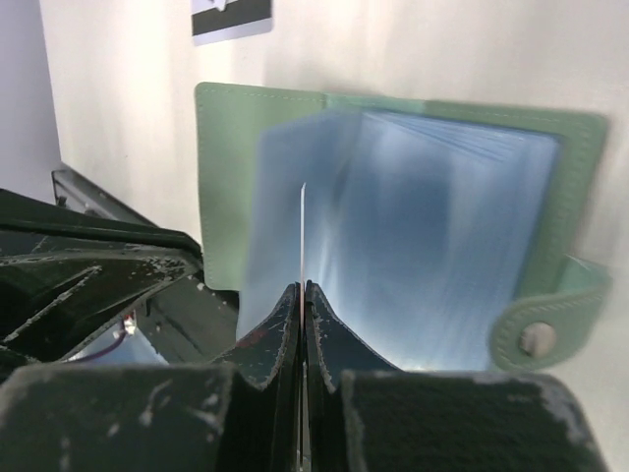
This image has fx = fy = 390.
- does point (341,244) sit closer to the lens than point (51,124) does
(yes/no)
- Yes
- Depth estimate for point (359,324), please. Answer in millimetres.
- 183 mm
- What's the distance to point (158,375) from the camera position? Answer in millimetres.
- 33 mm
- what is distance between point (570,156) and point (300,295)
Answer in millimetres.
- 92 mm
